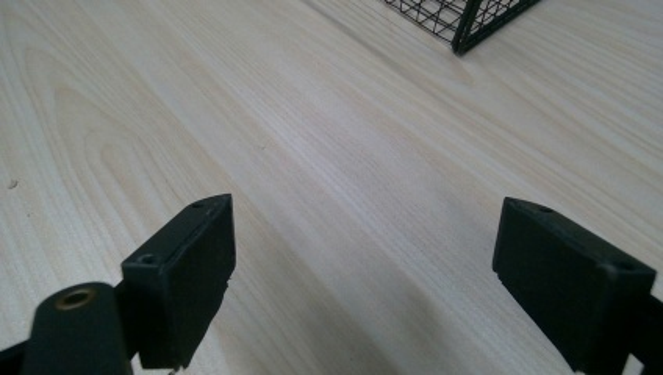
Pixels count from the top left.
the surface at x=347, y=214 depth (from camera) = 0.15 meters
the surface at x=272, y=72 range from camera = 0.19 meters
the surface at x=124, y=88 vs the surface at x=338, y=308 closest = the surface at x=338, y=308
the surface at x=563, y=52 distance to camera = 0.20 meters
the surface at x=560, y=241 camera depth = 0.07 meters
